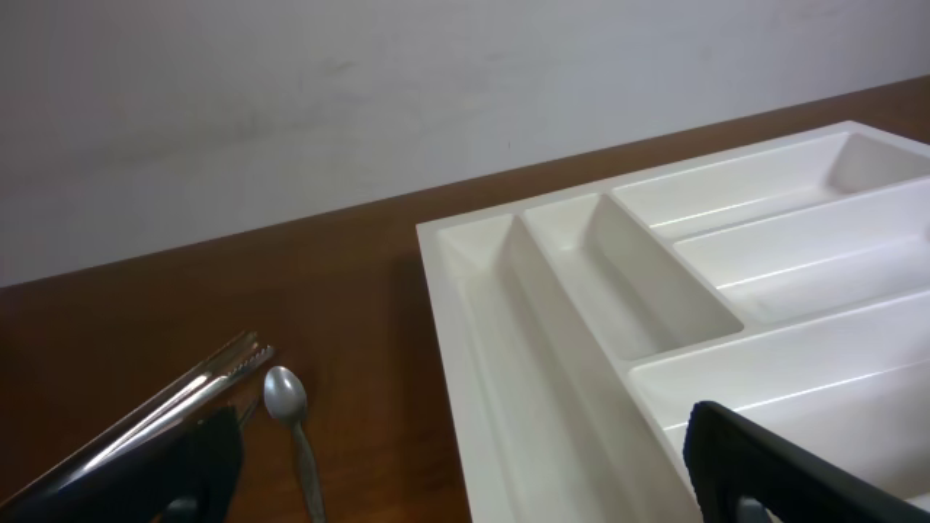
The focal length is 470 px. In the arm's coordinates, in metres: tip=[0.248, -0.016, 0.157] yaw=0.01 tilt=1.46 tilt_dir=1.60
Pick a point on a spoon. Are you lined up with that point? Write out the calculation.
Spoon: at (285, 397)
Spot straight below the gripper: below the picture
Offset right in the picture: about -0.150 m
Offset up in the picture: about 0.160 m
Picture right, in the arm's axes = (cos(yaw), sin(yaw)) = (cos(0.01), sin(0.01)) = (1.000, 0.010)
Picture up, in the arm's axes = (-sin(yaw), cos(yaw)) = (-0.010, 1.000)
Move = offset right * picture right + offset up * picture up = -0.150 * (1.000, 0.010) + 0.160 * (-0.010, 1.000) = (-0.152, 0.159) m
Target = tip + move = (0.248, -0.016) + (-0.152, 0.159) = (0.096, 0.143) m
Length of the move = sqrt((-0.152)^2 + 0.159^2) = 0.220 m
Lined up (within 0.02 m)? 0.220 >= 0.02, so no
